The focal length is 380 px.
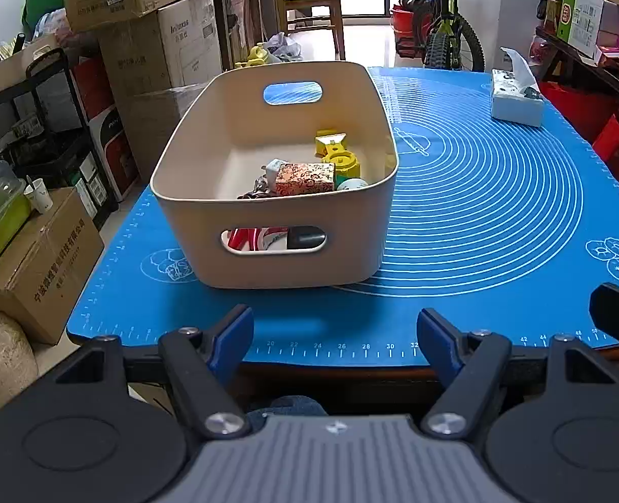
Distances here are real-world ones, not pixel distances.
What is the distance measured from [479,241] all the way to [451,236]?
0.102ft

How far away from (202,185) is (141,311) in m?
0.15

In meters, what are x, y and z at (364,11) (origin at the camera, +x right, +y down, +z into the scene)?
(0.460, -2.145, 2.884)

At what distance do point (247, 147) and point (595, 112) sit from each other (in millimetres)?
1169

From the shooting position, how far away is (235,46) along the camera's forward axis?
1584mm

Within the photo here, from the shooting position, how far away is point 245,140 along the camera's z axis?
52.6 centimetres

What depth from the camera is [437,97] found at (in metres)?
0.63

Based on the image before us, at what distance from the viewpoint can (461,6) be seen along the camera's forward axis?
5.434 ft

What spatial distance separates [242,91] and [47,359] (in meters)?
0.86

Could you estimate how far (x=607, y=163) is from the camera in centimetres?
81.6

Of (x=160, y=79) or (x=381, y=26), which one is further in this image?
(x=381, y=26)

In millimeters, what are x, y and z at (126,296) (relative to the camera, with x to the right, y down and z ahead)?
(-191, 49, 361)

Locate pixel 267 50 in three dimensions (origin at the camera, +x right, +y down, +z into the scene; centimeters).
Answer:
(-24.6, -109.2, 186.4)

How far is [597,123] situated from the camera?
947 millimetres

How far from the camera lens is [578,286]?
31.4 cm

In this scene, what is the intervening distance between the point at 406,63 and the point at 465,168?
2.02 metres

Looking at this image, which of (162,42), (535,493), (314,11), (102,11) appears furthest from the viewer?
(314,11)

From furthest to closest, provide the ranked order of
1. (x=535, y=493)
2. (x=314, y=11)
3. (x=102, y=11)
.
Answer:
(x=314, y=11) > (x=102, y=11) > (x=535, y=493)

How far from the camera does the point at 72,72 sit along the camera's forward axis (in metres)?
0.90

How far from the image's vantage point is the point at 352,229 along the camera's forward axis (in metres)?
0.28

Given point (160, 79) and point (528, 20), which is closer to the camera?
point (160, 79)

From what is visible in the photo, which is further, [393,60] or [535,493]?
[393,60]

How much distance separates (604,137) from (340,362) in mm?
1087
